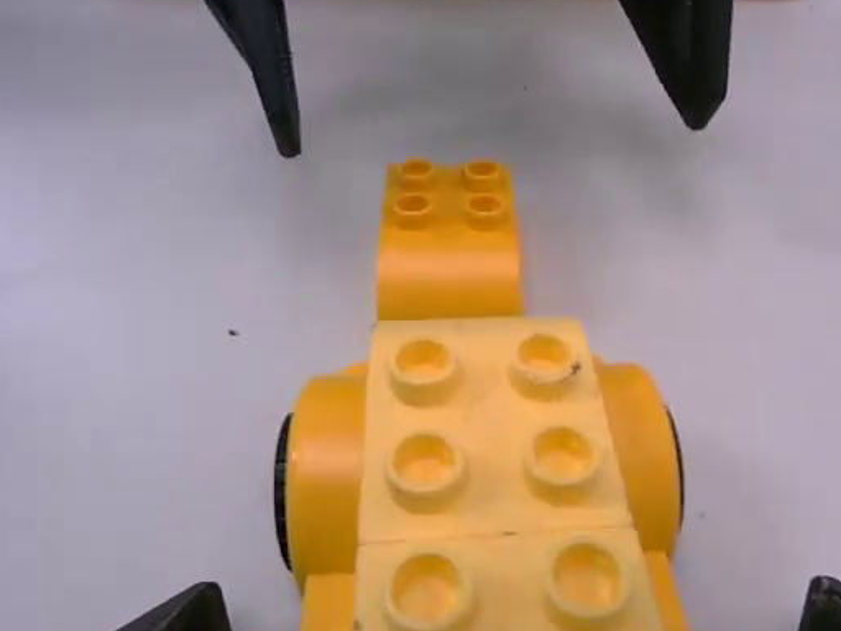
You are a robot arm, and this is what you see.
(1) If the black wheel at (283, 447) were exchanged with the curved yellow block at (644, 439), would the black wheel have to travel rightward in the camera's view?
Solution: yes
(2) If this photo were mirrored horizontally, which would appear on the right, the curved yellow block at (644, 439) or the black wheel?
Solution: the black wheel
